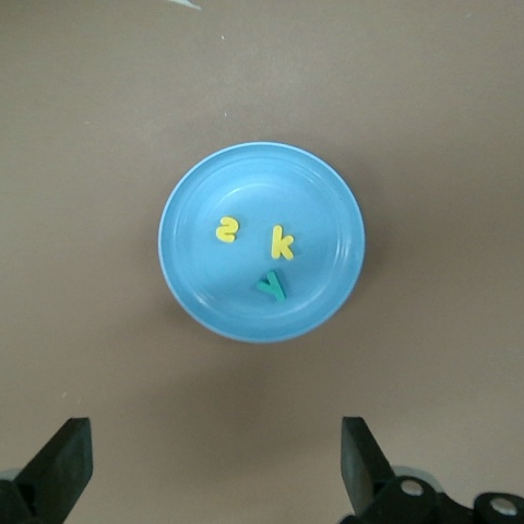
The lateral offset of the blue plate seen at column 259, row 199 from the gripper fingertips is 2.4 centimeters to the right.
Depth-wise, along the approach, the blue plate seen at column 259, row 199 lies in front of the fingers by 25.7 centimeters.
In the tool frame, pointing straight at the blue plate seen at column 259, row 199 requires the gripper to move up.
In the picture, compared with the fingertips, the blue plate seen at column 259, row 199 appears higher.
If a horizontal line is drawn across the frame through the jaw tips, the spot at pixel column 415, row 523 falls below it.
